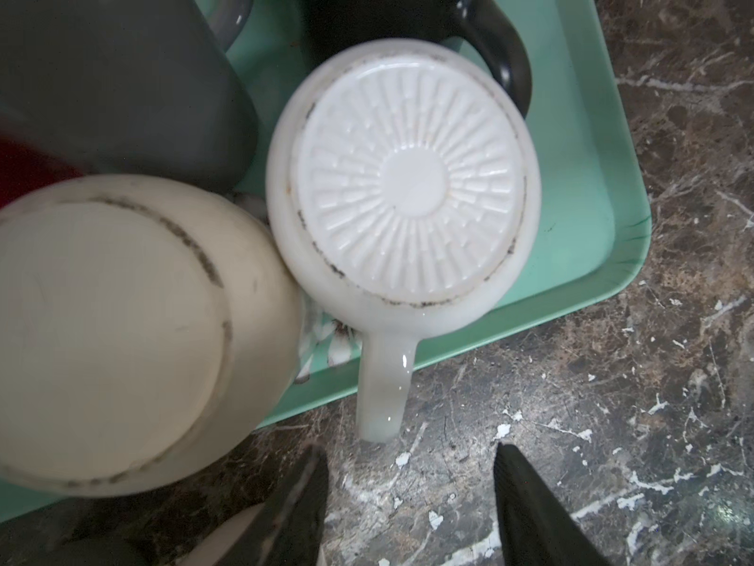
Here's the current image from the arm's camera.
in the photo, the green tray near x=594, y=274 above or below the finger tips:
above
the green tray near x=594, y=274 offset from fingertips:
right 12.0 centimeters; up 0.2 centimeters; forward 12.1 centimeters
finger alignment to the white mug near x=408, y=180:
right 0.1 centimeters; up 7.0 centimeters
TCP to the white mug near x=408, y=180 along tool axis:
3.9 centimeters
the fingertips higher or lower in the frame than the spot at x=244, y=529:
higher
